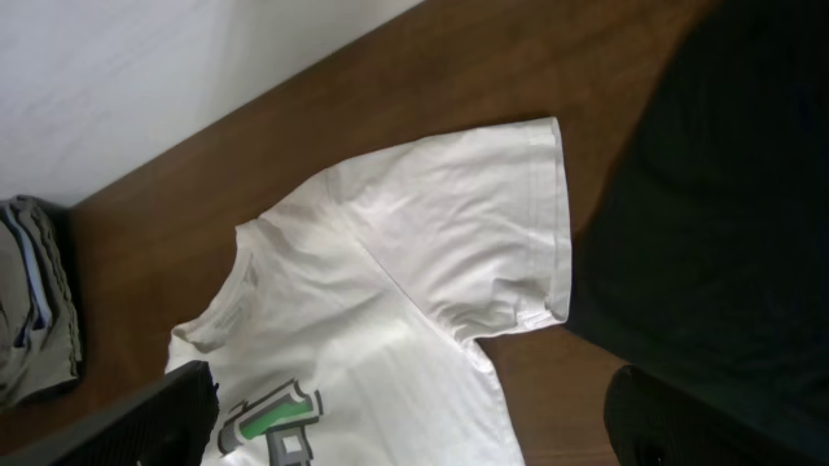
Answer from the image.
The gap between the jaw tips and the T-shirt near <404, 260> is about twenty-eight centimetres.
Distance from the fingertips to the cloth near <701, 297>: twenty-six centimetres.
